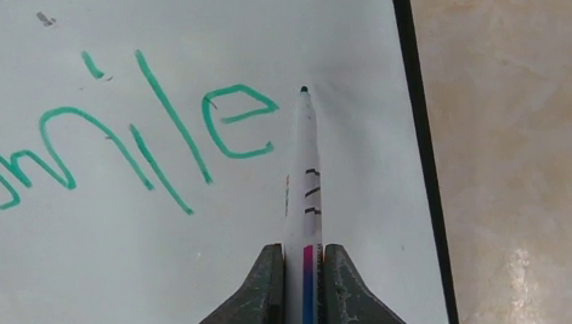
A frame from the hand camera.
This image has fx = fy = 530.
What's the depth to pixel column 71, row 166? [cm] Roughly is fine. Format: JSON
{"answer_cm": 23}
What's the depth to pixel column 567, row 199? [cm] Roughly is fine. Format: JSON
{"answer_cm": 35}
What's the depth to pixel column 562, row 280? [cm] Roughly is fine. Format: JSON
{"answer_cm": 34}
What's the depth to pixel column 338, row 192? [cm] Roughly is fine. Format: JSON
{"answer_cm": 23}
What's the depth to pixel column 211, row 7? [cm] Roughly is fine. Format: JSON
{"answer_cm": 18}
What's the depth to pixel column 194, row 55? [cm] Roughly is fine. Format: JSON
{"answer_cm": 19}
